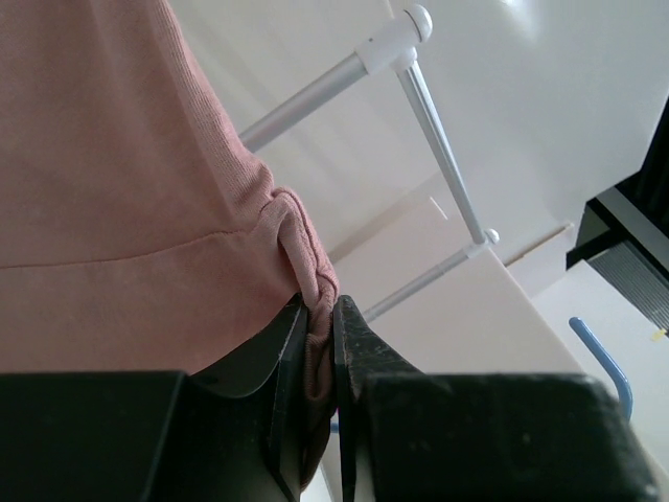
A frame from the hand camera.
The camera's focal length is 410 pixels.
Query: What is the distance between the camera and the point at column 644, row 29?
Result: 889 mm or so.
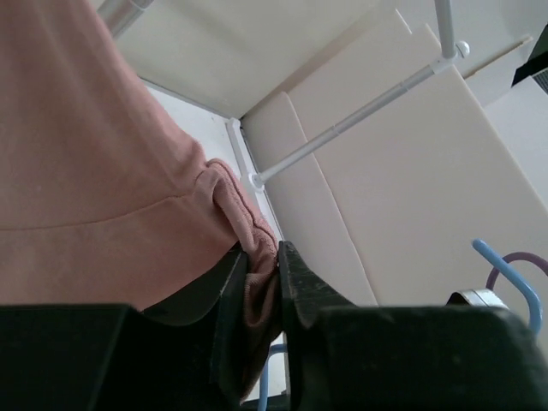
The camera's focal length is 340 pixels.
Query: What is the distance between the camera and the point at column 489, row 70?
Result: 1399 mm or so.
